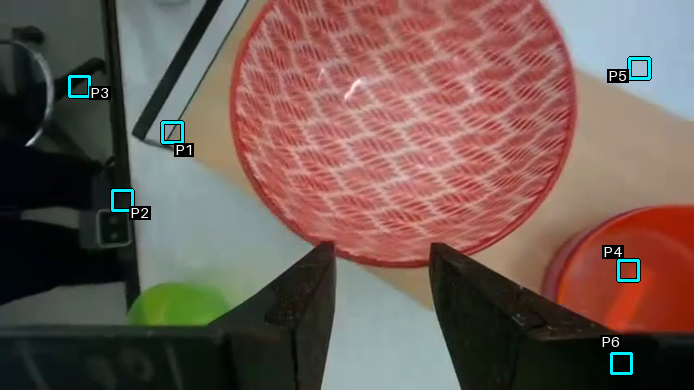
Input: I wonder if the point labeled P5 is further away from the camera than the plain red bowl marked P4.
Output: Yes.
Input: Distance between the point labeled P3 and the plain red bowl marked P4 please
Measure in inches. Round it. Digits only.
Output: 69
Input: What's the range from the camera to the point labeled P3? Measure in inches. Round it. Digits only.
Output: 54
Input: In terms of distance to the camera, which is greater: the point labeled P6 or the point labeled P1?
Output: point labeled P1
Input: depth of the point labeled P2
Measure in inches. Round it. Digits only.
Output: 17
